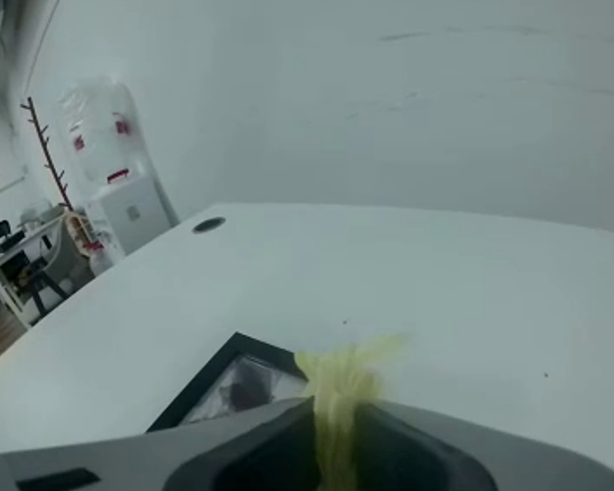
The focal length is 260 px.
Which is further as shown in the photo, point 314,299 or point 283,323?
point 314,299

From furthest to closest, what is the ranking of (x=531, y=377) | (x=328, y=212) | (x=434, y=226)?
(x=328, y=212) → (x=434, y=226) → (x=531, y=377)

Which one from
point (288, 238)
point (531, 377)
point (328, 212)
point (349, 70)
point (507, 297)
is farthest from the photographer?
point (349, 70)

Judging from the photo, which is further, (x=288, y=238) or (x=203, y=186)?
(x=203, y=186)

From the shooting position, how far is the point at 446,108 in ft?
1.621

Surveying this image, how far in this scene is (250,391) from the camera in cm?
16.9

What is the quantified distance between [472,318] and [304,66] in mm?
689

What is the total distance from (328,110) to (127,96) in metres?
1.010

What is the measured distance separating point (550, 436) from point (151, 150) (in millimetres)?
1446

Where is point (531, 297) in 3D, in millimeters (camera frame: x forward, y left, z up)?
(185, -204, -45)

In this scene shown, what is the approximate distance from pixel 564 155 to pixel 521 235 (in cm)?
34.4

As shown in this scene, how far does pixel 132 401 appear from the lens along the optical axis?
186 mm

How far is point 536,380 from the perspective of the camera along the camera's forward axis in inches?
4.82

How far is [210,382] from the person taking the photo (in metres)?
0.180

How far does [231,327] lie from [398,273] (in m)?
0.177

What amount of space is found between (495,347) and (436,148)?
20.60 inches

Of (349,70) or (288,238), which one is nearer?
(288,238)

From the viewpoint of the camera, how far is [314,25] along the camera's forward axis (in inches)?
21.34

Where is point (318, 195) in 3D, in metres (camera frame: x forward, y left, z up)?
(0.790, -0.032, 0.153)

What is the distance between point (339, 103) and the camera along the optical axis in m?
0.619

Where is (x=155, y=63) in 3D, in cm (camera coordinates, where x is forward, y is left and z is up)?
(84.8, 59.3, 69.7)

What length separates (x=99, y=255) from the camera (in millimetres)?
1656

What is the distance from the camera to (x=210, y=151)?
93.0cm
